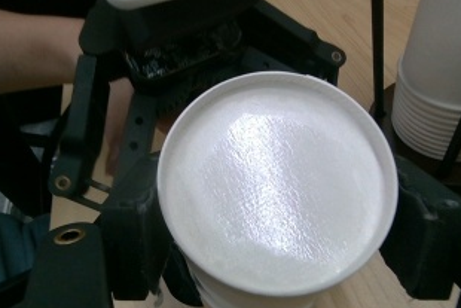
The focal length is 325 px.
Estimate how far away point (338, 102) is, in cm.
8.6
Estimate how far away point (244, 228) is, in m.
0.073
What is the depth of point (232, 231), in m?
0.073
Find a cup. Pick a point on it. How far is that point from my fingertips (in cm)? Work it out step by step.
Where the fingertips would meet: at (268, 172), depth: about 11.2 cm
Cup: at (278, 183), depth: about 7.8 cm
Ahead = object depth - fingertip depth = 7.8 - 11.2 = -3.4 cm
Right of the fingertips: about 0.0 cm
Down from the fingertips: about 0.0 cm
Distance = sqrt(ahead^2 + right^2 + down^2) = sqrt((-3.4)^2 + 0.0^2 + 0.0^2) = 3.4 cm
